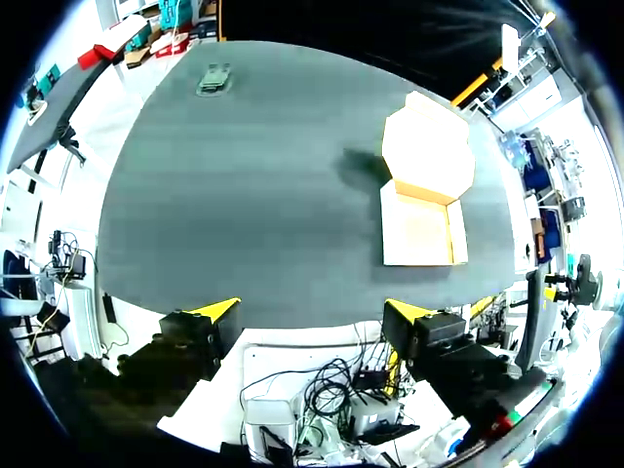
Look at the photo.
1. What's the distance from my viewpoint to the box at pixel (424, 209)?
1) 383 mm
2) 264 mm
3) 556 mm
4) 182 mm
1
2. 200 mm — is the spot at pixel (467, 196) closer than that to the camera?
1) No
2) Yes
1
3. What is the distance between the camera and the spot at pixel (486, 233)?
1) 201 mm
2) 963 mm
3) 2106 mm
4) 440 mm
4
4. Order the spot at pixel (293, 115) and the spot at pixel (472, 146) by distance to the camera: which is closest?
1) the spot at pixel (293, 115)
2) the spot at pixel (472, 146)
1
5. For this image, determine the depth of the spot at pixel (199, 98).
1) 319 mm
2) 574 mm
1
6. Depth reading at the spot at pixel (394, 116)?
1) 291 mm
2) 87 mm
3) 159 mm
1
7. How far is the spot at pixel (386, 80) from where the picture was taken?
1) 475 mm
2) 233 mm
1
